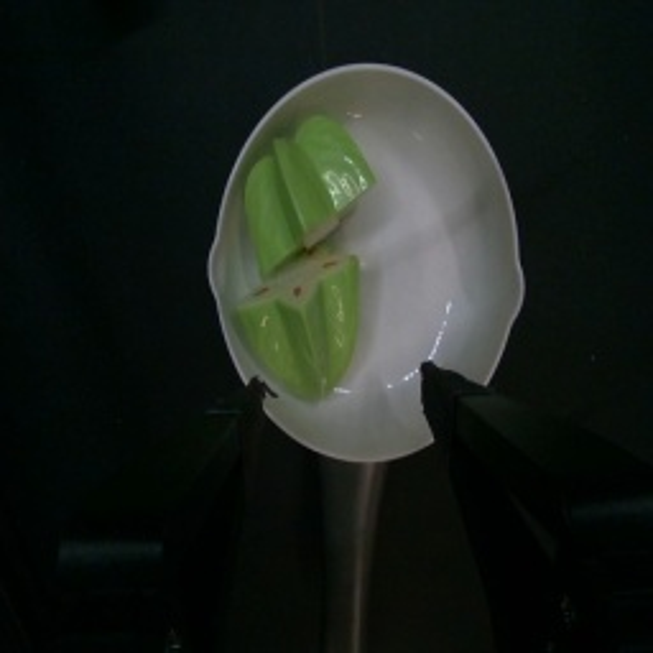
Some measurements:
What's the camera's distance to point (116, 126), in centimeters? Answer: About 20.0 centimeters
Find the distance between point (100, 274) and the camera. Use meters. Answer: About 0.215 meters
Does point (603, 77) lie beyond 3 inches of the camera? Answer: Yes
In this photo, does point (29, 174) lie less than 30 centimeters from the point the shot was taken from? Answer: Yes
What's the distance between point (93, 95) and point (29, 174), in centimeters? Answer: About 4.9 centimeters
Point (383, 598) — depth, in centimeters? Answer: About 24.9 centimeters
